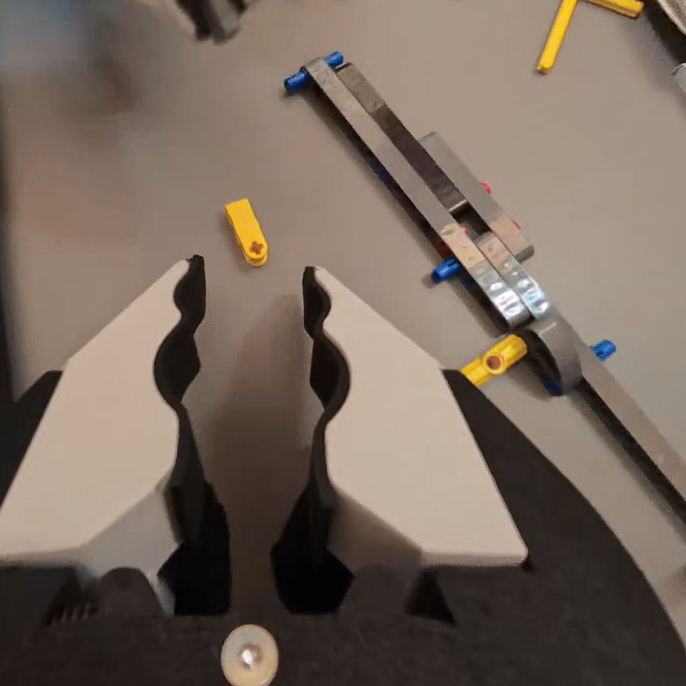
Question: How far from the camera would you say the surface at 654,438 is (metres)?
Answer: about 0.164 metres

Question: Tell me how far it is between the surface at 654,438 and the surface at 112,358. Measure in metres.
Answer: about 0.155 metres

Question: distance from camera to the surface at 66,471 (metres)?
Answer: about 0.068 metres

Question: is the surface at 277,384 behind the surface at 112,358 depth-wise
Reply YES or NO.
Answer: YES

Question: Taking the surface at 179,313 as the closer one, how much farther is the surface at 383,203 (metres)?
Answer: about 0.070 metres

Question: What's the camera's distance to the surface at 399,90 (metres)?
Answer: about 0.185 metres

